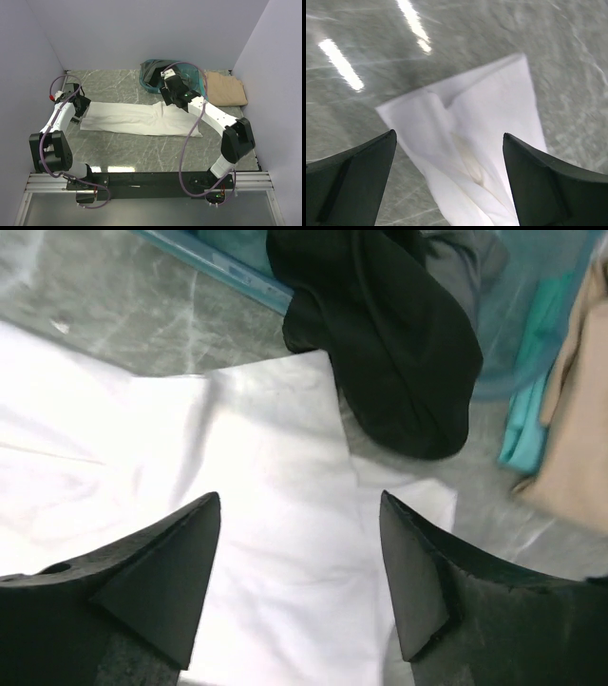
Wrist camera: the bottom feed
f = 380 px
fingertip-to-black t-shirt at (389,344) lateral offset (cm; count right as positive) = 5
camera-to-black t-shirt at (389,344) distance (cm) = 22
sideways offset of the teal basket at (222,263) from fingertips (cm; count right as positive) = -5
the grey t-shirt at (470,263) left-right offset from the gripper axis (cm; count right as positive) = 13
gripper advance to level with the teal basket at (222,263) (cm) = 14
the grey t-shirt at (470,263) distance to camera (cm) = 29
